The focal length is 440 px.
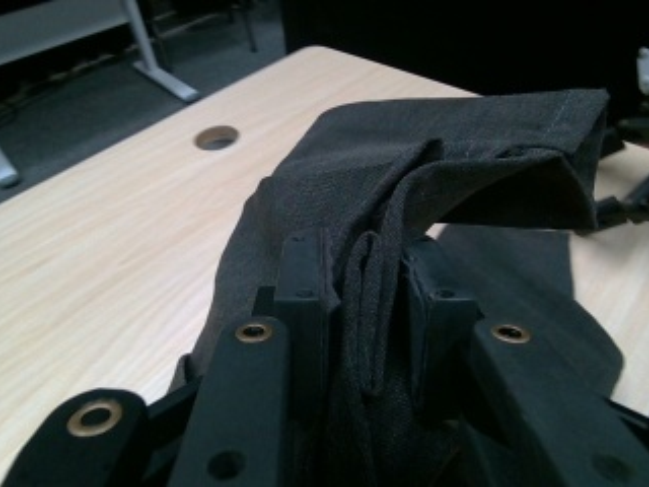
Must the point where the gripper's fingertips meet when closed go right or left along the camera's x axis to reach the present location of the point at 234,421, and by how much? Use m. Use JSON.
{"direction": "left", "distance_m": 0.020}

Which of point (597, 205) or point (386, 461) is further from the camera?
point (597, 205)

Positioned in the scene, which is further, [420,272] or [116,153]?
[116,153]

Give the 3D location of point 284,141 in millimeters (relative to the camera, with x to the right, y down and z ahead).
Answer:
(-43, -111, 476)

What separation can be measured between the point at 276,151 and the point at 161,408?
418 millimetres

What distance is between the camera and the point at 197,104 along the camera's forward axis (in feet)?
1.790

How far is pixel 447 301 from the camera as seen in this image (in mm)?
77

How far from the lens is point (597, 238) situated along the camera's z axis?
1.172 feet

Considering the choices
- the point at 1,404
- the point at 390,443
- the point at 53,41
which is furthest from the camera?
the point at 53,41

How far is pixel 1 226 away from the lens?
40.8 centimetres

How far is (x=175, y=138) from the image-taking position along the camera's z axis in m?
0.494

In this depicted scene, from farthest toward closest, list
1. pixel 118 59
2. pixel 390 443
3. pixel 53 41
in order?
pixel 118 59
pixel 53 41
pixel 390 443

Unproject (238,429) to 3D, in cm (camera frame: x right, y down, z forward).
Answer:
(-1.0, 2.2, 5.2)

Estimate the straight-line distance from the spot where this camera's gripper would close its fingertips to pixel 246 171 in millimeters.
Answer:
349

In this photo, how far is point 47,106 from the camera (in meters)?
1.929

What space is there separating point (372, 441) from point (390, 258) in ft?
0.120

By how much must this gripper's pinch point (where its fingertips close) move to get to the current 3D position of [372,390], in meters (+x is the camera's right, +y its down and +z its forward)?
(0.001, 0.021, -0.027)

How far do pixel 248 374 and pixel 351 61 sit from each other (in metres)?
0.601

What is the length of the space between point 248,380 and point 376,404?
3.7 cm

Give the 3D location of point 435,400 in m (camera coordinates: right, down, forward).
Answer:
(0.021, 0.030, 0.083)

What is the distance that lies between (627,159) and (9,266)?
0.577m

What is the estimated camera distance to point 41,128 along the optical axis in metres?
1.803

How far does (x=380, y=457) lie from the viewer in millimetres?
87

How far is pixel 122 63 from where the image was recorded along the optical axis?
86.50 inches

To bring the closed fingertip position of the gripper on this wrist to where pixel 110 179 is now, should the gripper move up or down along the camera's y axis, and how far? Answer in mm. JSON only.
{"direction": "up", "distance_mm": 73}

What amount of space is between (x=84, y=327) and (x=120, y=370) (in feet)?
0.174

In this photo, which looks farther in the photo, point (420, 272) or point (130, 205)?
point (130, 205)
